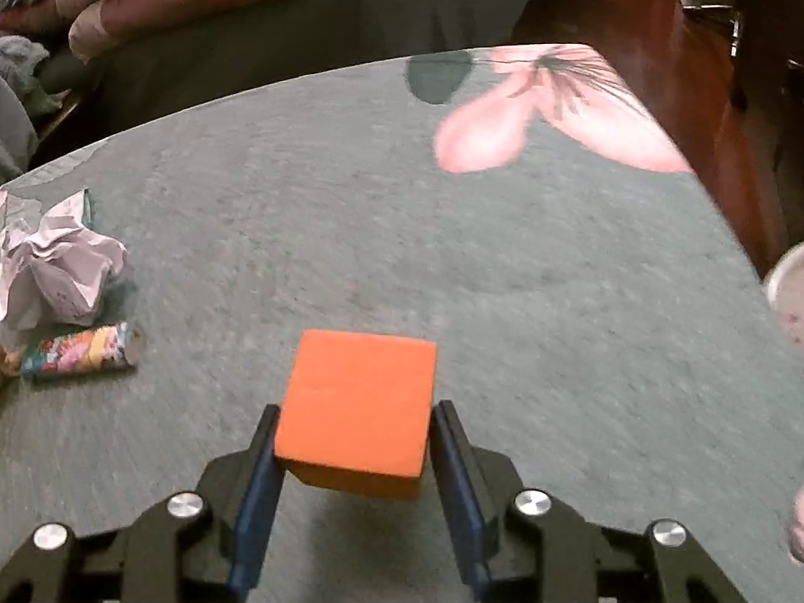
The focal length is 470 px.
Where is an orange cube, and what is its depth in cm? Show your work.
Position in the image: (357, 401)
Edges: (284, 402), (428, 422)
Size in pixels = sqrt((428 - 284)**2 + (422 - 402)**2) = 145 px
Real size ~ 3.2 cm
Distance from the camera = focal length * real size / size in pixels = 470 * 3.2 / 145 = 10.4 cm
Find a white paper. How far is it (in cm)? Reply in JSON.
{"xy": [54, 271], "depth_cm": 19.6}
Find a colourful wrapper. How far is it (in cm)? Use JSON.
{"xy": [109, 346], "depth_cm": 18.7}
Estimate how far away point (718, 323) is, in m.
0.140
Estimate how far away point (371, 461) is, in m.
0.092
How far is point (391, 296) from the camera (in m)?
0.181
